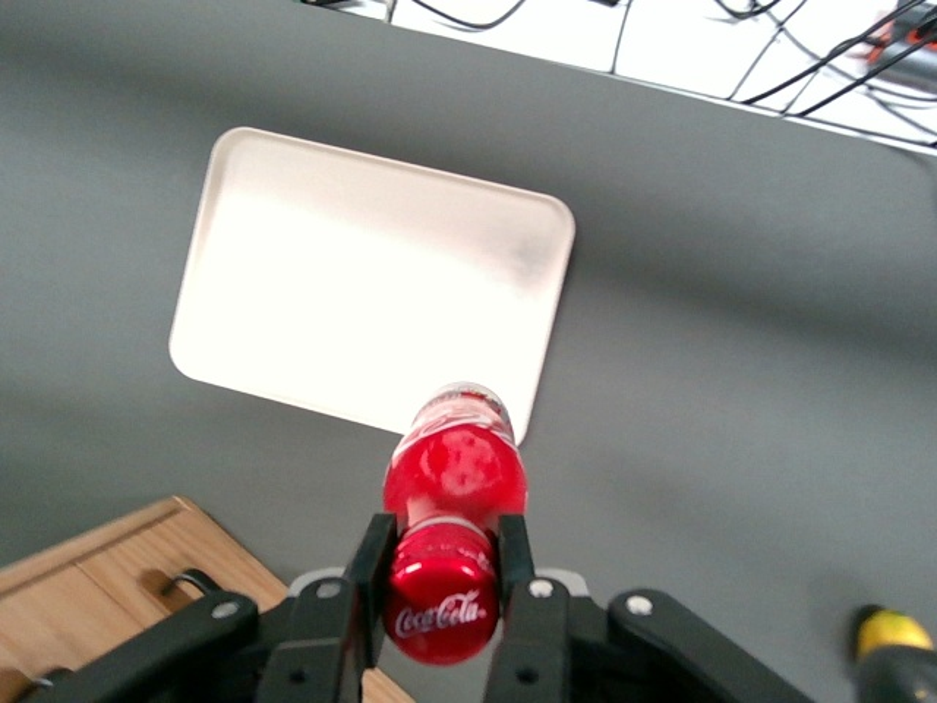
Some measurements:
### dist the bottle at pixel (453,469) to the tray at pixel (365,277)? Measure in cm. Round it.
45 centimeters.

### From this photo, how wide is the tray? Measure in cm. Round it.
27 centimeters.

### From this vantage point, how far off is the bottle? Measure in cm. Round it.
16 centimeters.

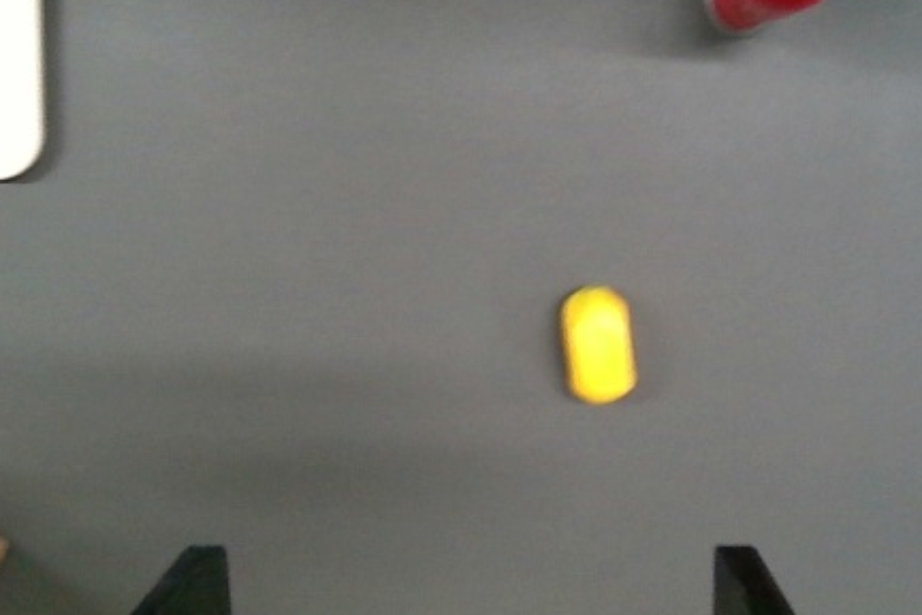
### From this photo, how wide is the lemon? Measure in cm. Round it.
5 centimeters.

### From this vantage point, how far off is the lemon? Measure in cm. Round it.
55 centimeters.

